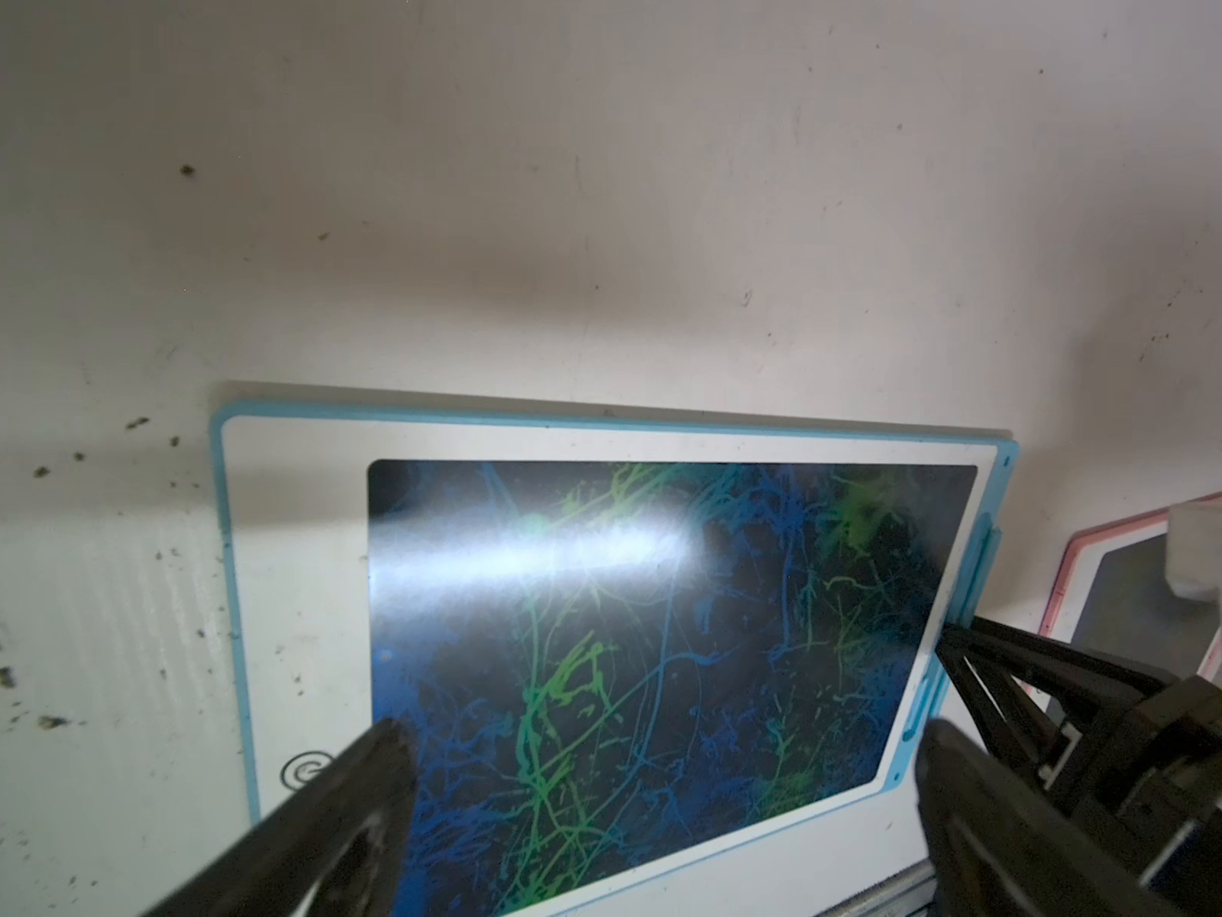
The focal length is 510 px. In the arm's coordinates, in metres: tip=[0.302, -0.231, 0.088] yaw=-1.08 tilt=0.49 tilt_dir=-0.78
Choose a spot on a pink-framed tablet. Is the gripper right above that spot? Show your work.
Pink-framed tablet: pixel (1143, 625)
Spot straight below the gripper: (557, 560)
Error right in the image ≈ 0.416 m
Error up in the image ≈ -0.152 m
Image right, in the arm's axes = (cos(yaw), sin(yaw)) = (cos(-1.08), sin(-1.08)) = (0.471, -0.882)
Image up, in the arm's axes = (-sin(yaw), cos(yaw)) = (0.882, 0.471)
Move = error right × image right + error up × image up = 0.416 × (0.471, -0.882) + (-0.152) × (0.882, 0.471) = (0.062, -0.439) m
New position = tip + move = (0.302, -0.231) + (0.062, -0.439) = (0.364, -0.670) m
Length of the move = √(0.062² + (-0.439)²) = 0.443 m
Lined up (within 0.02 m)? 0.443 ≥ 0.02, so no
